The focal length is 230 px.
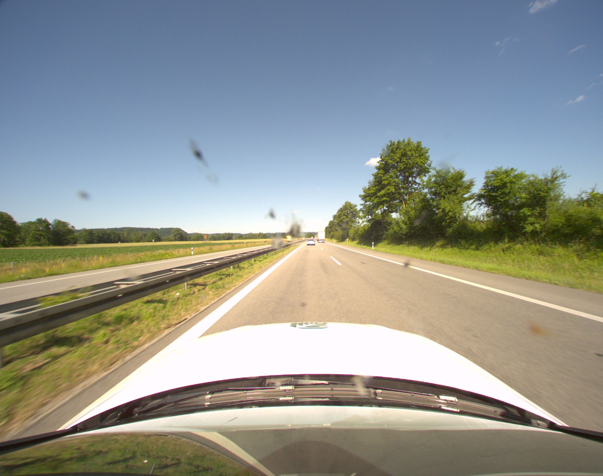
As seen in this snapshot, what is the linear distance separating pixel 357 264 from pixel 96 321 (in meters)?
11.4

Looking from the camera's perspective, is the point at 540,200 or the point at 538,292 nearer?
the point at 538,292

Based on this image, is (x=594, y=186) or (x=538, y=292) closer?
(x=538, y=292)

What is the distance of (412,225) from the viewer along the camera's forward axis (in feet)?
89.0

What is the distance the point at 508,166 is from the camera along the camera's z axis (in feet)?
44.9

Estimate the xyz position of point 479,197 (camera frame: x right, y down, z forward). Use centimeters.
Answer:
(1189, -264, 1545)

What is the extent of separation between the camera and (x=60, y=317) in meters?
3.00

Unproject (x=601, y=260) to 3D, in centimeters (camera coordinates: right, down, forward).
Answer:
(1191, 94, 909)

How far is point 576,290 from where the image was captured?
6.40 meters

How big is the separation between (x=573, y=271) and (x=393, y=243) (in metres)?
22.1

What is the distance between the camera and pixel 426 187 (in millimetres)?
23201

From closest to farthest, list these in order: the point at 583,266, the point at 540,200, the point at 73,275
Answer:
the point at 583,266, the point at 540,200, the point at 73,275

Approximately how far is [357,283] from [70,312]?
21.9ft

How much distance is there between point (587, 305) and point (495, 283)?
2363mm

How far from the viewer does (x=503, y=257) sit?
13.0 metres

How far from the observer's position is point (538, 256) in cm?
1161

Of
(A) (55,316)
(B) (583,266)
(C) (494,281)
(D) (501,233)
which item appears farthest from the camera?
(D) (501,233)

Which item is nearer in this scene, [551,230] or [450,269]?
[450,269]

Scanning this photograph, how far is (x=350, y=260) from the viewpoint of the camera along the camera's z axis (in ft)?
50.3

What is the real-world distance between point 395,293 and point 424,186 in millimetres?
20256

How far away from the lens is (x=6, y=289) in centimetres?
893

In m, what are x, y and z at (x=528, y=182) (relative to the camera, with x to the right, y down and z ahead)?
(12.32, -2.94, 12.48)

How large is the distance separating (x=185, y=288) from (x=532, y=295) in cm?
930
